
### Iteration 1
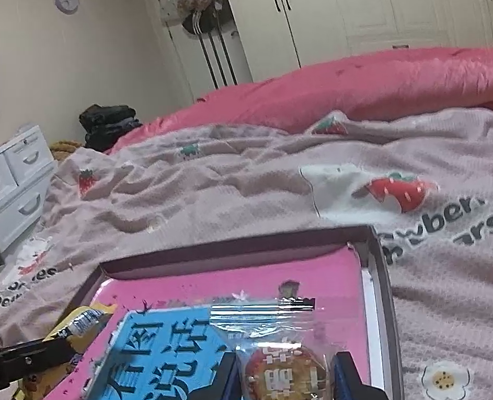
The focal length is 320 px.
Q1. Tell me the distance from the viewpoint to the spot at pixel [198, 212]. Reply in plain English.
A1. The distance from the camera to the spot at pixel [198, 212] is 0.406 meters.

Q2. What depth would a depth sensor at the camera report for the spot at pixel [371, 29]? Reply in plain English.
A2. The camera depth at the spot at pixel [371, 29] is 2.104 meters.


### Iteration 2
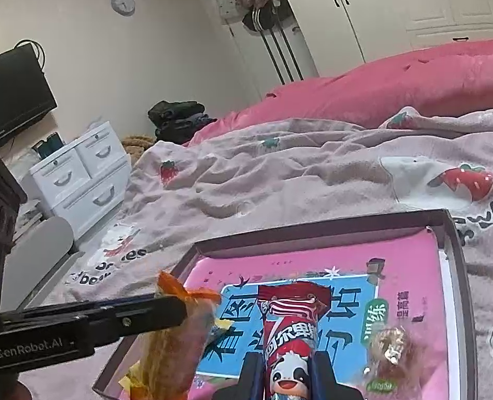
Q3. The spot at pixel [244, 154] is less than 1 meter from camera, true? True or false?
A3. true

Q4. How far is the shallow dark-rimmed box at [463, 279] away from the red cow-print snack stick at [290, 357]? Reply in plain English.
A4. The red cow-print snack stick at [290, 357] lies at a distance from the shallow dark-rimmed box at [463, 279] of about 0.162 meters.

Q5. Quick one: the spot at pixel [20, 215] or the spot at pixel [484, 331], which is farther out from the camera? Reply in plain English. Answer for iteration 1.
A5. Of the two, the spot at pixel [484, 331] and the spot at pixel [20, 215], the farther is the spot at pixel [20, 215].


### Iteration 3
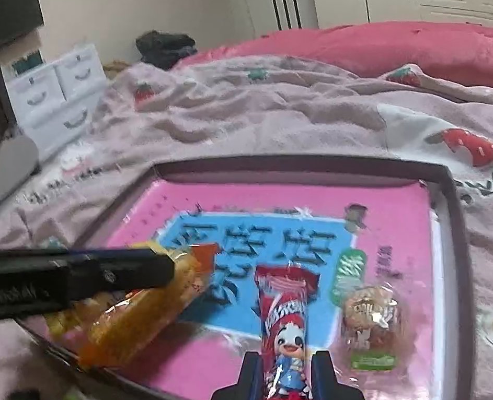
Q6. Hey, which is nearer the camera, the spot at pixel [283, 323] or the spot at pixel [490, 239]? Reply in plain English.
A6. Between the spot at pixel [283, 323] and the spot at pixel [490, 239], the lens is nearest to the spot at pixel [283, 323].

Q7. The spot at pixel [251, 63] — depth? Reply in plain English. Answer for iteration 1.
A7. The spot at pixel [251, 63] is at a depth of 2.486 meters.

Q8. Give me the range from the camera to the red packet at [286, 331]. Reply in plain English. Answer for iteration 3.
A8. The red packet at [286, 331] is at a depth of 0.120 meters.

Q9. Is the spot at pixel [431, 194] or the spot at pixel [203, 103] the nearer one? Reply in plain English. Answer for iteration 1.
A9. Comparing how far the spot at pixel [431, 194] and the spot at pixel [203, 103] are from the camera, the nearer is the spot at pixel [431, 194].

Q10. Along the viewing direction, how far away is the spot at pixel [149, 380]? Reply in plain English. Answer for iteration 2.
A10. The spot at pixel [149, 380] lies at roughly 0.183 meters from the camera.

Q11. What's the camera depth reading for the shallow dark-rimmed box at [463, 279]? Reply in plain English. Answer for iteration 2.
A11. Looking through the camera, the shallow dark-rimmed box at [463, 279] is about 0.186 meters away.

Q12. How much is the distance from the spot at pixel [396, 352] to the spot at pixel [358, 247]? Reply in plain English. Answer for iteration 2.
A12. The distance of the spot at pixel [396, 352] from the spot at pixel [358, 247] is about 0.162 meters.

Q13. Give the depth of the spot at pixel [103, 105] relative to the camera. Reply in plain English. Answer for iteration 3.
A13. Along the camera's viewing axis, the spot at pixel [103, 105] is 0.699 meters out.

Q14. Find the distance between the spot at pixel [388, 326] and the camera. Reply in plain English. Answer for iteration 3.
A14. Looking through the camera, the spot at pixel [388, 326] is about 0.128 meters away.

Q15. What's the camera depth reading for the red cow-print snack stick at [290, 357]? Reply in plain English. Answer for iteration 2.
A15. As far as I can tell, the red cow-print snack stick at [290, 357] is 0.103 meters from the camera.

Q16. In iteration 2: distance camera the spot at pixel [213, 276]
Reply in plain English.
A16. The spot at pixel [213, 276] sits 0.370 meters from the camera.

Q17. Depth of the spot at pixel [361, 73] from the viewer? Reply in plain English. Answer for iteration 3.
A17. Seen from the camera, the spot at pixel [361, 73] lies at a depth of 0.559 meters.

